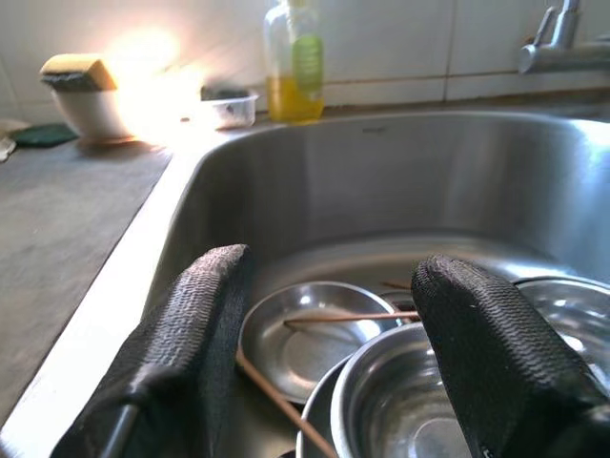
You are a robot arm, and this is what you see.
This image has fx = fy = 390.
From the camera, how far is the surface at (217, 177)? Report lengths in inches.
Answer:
about 15.2 in
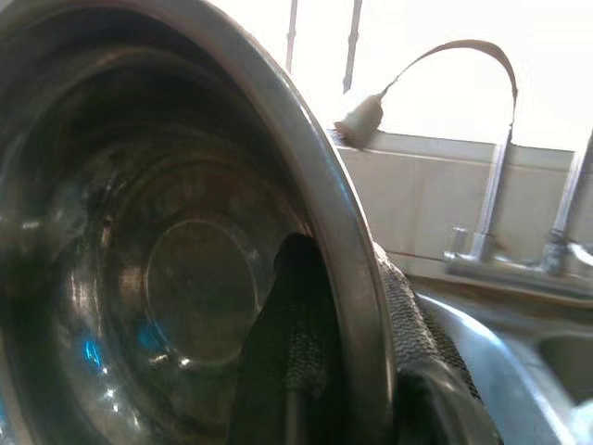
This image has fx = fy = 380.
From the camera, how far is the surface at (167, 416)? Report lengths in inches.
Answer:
about 5.2 in
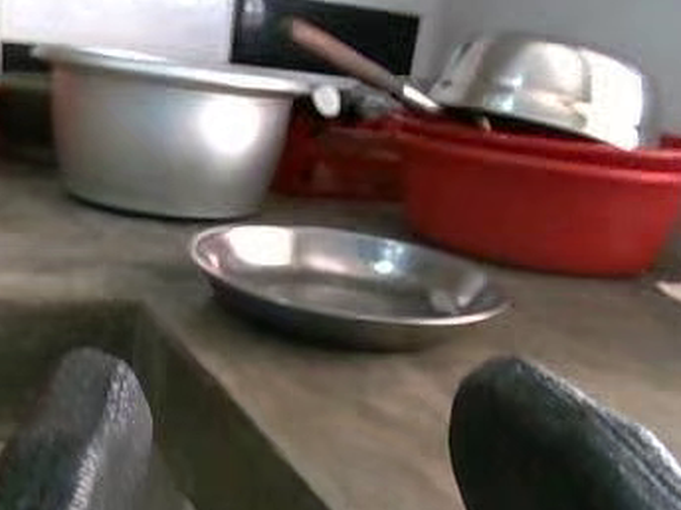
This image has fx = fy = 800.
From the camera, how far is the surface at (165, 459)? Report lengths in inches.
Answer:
about 17.3 in
